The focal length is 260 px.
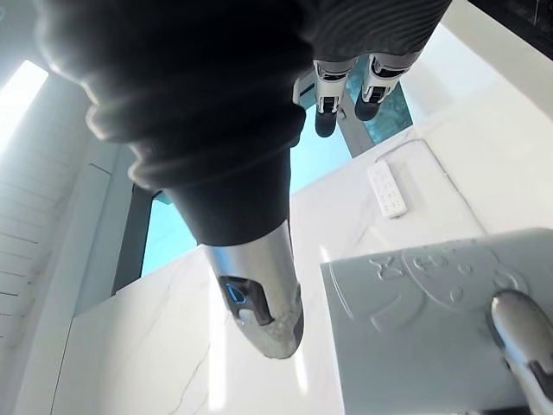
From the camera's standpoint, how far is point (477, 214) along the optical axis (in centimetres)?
57.5

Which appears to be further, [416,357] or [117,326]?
[117,326]

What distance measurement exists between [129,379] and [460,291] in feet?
3.963

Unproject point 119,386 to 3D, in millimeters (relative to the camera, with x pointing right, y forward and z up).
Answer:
(-574, 991, -645)

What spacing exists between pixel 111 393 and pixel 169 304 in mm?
395

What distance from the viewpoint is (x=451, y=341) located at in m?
0.096

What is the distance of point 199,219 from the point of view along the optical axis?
6.6cm

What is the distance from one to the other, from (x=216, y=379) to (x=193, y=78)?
89.8 cm

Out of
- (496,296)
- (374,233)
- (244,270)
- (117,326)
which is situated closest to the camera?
(244,270)

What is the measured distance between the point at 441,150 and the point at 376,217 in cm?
27.0

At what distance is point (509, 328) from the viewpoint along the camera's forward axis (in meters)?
0.086

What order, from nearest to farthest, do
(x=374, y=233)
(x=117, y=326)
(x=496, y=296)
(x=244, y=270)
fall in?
(x=244, y=270) < (x=496, y=296) < (x=374, y=233) < (x=117, y=326)

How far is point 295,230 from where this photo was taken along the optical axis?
1050 millimetres

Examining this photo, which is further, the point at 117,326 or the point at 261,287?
the point at 117,326

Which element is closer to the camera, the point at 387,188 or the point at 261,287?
the point at 261,287

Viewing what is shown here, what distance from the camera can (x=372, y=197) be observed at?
89.9cm

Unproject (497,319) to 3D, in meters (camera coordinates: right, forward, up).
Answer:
(0.079, 0.091, -0.036)

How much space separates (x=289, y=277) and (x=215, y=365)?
0.858m

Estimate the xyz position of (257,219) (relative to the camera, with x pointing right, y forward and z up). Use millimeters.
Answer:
(-3, 66, -1)

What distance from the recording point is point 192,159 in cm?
5.7

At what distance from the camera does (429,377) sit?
0.094 metres

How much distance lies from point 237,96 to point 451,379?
0.376 feet

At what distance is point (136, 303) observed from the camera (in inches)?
45.99
